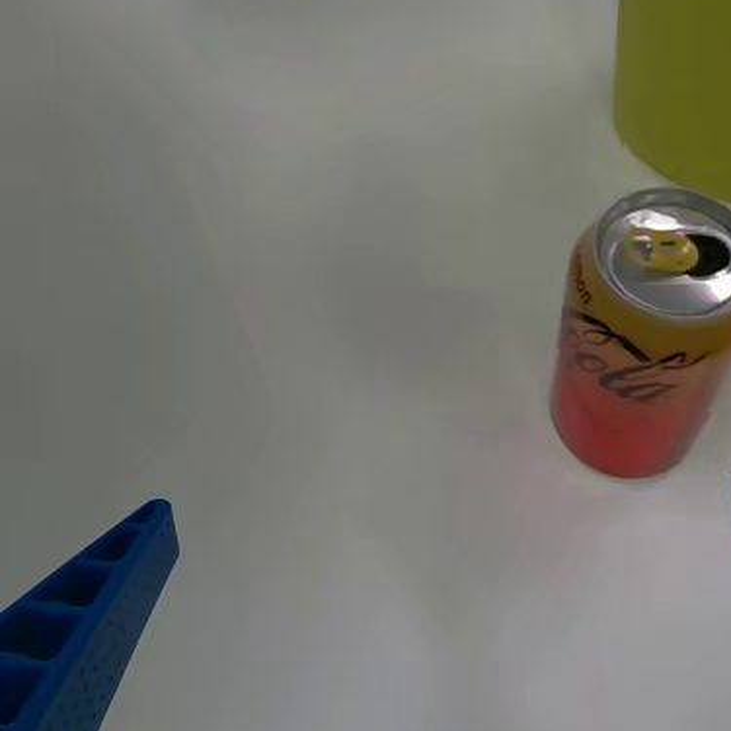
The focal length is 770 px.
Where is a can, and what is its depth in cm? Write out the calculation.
Position in the image: (654, 336)
Edge pixels: (565, 287), (727, 374)
Apparent size = sqrt((727 - 565)**2 + (374 - 287)**2) = 184 px
Physical size ~ 6.2 cm
Depth = focal length * physical size / apparent size = 770 * 6.2 / 184 = 25.9 cm
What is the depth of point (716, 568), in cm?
31.6
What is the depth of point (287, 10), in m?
0.541
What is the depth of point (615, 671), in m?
0.293
